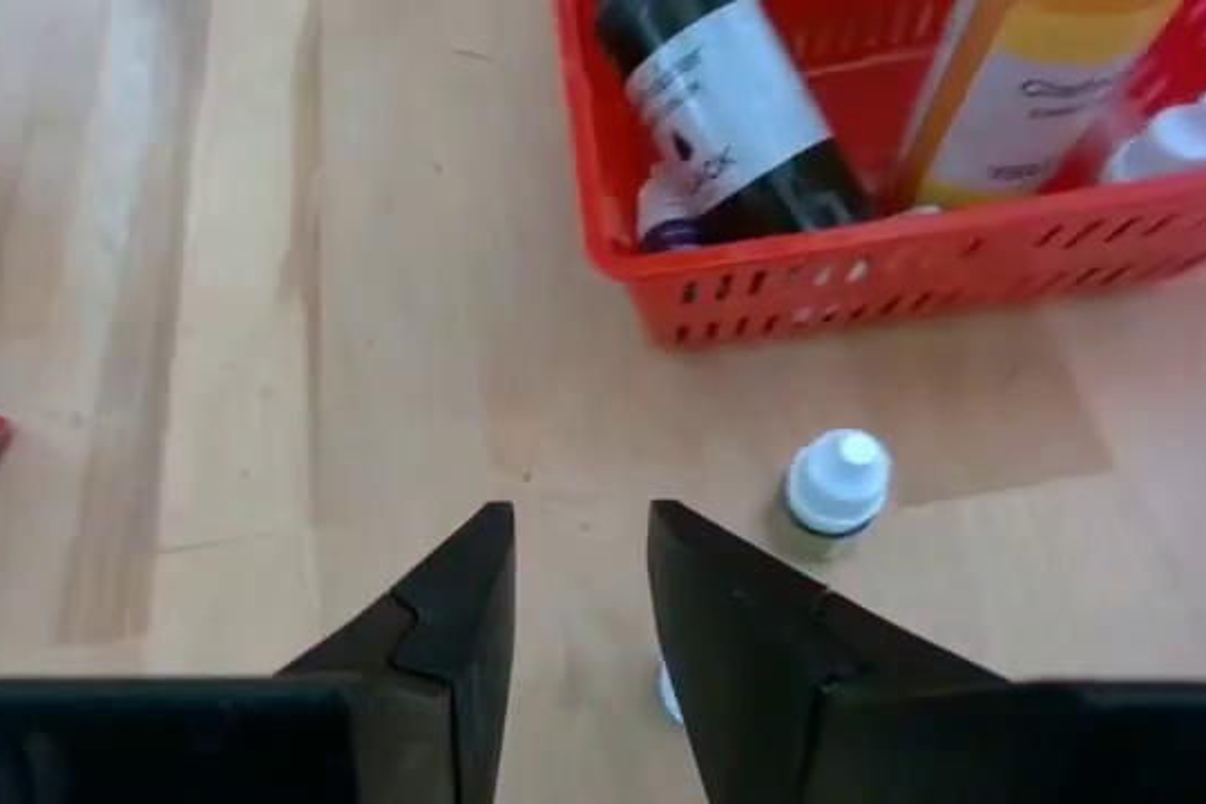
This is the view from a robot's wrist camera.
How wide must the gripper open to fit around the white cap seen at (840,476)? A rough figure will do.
About 2 centimeters, judging by the image.
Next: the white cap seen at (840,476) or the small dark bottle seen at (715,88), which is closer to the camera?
That's the white cap.
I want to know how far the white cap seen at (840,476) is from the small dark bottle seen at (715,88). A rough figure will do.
About 9 centimeters, straight-line.
